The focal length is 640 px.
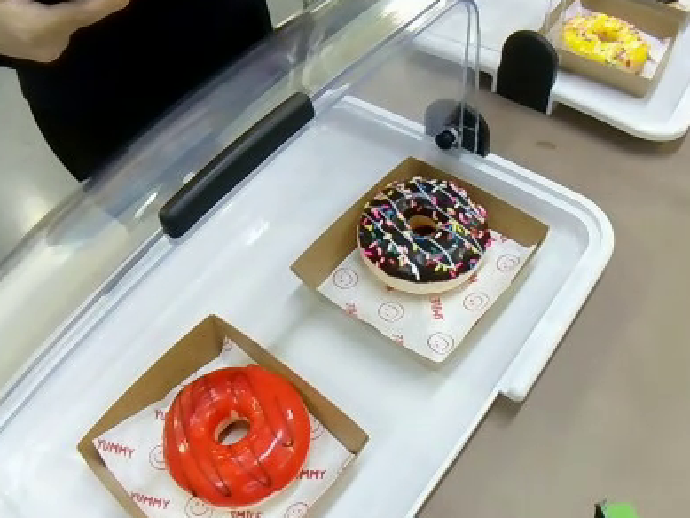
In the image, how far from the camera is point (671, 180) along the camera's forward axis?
0.519m

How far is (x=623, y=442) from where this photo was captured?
0.383m

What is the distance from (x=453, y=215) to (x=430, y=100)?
0.343 feet

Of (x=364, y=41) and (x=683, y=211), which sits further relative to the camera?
(x=683, y=211)

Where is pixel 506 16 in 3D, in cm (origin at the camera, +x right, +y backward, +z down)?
(14.1, -54.5, -22.3)

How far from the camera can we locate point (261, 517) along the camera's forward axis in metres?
0.357

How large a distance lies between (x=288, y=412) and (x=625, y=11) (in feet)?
1.897

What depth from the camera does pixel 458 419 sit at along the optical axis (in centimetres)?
39.7

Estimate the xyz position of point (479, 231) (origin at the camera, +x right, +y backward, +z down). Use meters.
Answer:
(0.095, -0.451, -0.020)

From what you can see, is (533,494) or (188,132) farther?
(533,494)

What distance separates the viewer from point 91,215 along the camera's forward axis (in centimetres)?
28.7

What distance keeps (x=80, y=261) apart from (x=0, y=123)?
7.524 ft

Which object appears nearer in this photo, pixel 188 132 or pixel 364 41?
pixel 188 132

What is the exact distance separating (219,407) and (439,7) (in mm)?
283

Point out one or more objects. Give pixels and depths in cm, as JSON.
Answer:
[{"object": "red donut", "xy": [238, 433], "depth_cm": 38.1}]

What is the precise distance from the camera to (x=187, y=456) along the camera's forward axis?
363 mm

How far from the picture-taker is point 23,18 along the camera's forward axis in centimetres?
31.5

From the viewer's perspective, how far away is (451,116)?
48.6 centimetres
